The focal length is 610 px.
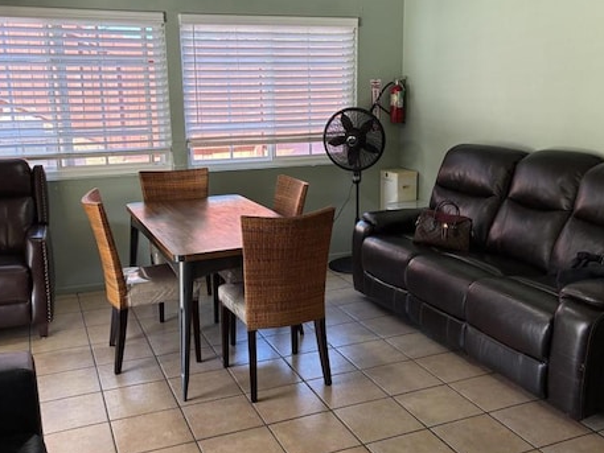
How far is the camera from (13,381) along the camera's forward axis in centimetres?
185

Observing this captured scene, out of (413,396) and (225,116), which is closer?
(413,396)

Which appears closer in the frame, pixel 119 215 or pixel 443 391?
pixel 443 391

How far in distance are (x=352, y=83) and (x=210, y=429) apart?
3.39 metres

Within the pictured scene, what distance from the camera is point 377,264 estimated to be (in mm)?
3901

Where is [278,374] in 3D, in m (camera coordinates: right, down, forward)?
(-0.13, 0.78, 3.20)

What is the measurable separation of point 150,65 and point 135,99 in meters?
0.28

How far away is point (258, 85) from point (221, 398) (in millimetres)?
2781

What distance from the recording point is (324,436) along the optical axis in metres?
2.63

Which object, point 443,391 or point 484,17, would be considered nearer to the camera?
point 443,391

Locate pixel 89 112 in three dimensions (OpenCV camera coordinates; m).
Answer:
(-1.56, -0.83, 4.45)

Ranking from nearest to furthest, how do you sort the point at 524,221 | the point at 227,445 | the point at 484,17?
the point at 227,445 < the point at 524,221 < the point at 484,17

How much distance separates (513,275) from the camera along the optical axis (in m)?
3.26

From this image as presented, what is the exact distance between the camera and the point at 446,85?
4.79 metres

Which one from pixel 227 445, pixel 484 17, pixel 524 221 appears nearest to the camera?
pixel 227 445

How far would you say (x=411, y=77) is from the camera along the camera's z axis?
521 centimetres

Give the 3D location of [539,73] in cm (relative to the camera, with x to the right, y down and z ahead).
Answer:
(152, -98, 390)

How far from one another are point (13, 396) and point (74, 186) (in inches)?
112

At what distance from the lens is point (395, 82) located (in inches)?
207

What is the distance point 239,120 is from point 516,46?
2126mm

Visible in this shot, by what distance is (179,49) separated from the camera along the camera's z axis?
181 inches

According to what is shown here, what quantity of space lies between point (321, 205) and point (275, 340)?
186 centimetres

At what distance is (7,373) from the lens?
6.10 ft
